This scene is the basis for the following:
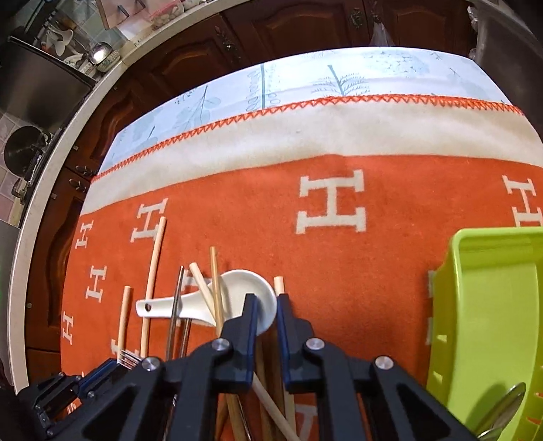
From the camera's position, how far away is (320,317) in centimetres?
12.1

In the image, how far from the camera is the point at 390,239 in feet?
0.41

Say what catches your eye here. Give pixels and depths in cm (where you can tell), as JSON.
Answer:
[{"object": "white ceramic spoon", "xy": [227, 301], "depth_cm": 13.3}, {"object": "lime-green slotted plastic tray", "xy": [493, 319]}]

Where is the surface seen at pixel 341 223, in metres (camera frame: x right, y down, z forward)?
(0.045, 0.002, 0.140)

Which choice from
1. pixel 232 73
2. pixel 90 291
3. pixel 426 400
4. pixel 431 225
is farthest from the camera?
pixel 232 73

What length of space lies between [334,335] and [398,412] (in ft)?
0.26

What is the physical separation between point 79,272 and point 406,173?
0.40 metres

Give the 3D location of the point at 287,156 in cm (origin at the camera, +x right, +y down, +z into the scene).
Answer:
(1.3, -5.2, 17.5)

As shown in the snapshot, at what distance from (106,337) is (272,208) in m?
0.22

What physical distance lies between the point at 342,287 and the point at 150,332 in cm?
15.7

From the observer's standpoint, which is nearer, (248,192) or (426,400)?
(426,400)

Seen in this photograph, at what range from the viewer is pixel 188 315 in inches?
5.59

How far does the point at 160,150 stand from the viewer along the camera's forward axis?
0.25m

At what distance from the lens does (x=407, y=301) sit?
0.352ft

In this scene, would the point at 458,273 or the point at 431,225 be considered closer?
the point at 458,273

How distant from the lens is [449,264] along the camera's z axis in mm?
75

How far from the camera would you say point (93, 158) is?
0.43m

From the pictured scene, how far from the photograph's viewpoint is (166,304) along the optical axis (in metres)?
0.15
